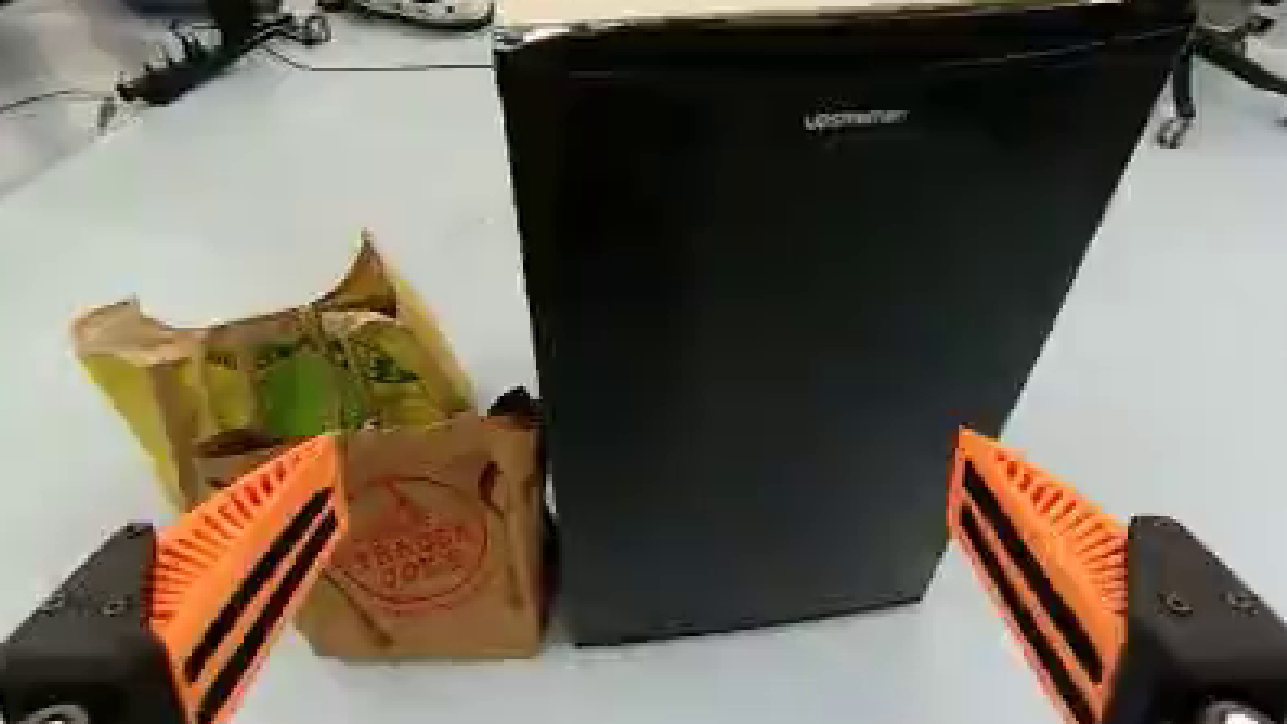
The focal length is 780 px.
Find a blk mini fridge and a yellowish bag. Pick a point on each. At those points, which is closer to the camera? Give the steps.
Blk mini fridge: pixel (820, 254), depth ≈ 58.2 cm
Yellowish bag: pixel (190, 391), depth ≈ 105.1 cm
Compare the depths: 58.2 < 105.1
Closer to the camera: blk mini fridge
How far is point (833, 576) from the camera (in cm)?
90.8
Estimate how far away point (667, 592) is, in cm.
88.1
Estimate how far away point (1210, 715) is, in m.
0.106
